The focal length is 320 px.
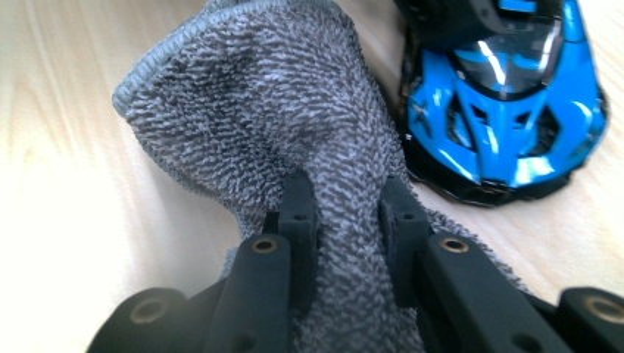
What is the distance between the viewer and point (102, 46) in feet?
0.528

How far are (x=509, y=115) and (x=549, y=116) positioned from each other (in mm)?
13

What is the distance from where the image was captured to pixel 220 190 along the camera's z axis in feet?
0.297

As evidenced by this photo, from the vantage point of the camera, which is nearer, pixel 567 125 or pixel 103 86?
pixel 567 125

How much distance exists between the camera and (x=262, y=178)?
0.092m

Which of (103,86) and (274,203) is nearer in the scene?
(274,203)

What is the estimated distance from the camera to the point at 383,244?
0.079 meters

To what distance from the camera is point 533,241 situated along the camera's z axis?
114 mm

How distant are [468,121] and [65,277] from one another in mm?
158

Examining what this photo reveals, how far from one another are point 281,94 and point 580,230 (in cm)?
11.7

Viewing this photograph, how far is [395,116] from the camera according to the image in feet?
0.420

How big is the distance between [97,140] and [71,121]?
0.061ft

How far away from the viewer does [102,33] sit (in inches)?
6.48

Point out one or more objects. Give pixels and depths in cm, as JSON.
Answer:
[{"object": "bunched grey terry cloth", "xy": [280, 116], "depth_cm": 8.7}]

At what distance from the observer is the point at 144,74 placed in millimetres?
82

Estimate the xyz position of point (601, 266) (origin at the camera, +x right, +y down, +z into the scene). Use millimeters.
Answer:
(101, 32, 110)

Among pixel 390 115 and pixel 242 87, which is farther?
pixel 390 115

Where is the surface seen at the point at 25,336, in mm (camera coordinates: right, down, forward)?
(-99, 55, 110)
